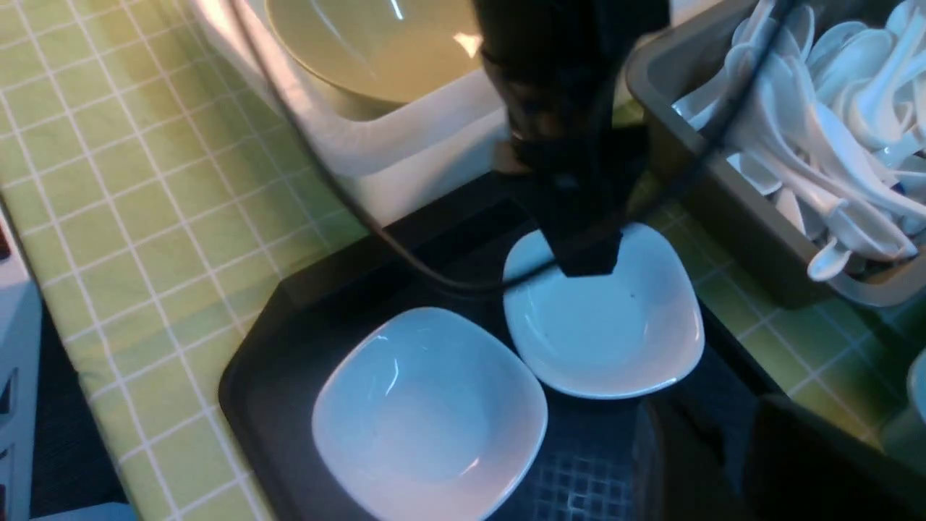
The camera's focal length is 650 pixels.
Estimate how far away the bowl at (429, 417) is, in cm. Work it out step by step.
Physical size ≈ 12.8 cm
Edge pixels: (353, 350), (507, 496)
Apparent size = √((507 − 353)² + (496 − 350)²) = 212 px
Depth = focal length × physical size / apparent size = 650 × 12.8 / 212 = 39.2 cm
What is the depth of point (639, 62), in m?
0.45
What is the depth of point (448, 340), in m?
0.42
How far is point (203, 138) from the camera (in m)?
0.52
